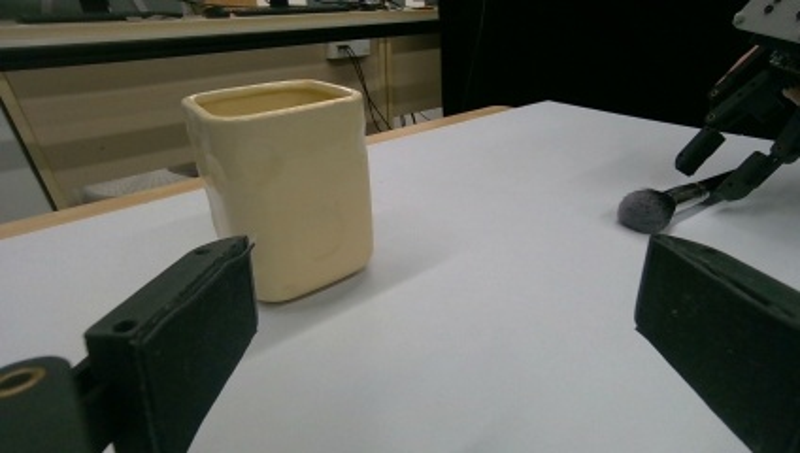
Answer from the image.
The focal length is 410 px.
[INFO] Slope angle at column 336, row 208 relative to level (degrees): 89
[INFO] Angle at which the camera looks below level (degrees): 29
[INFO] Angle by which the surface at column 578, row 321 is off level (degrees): 0
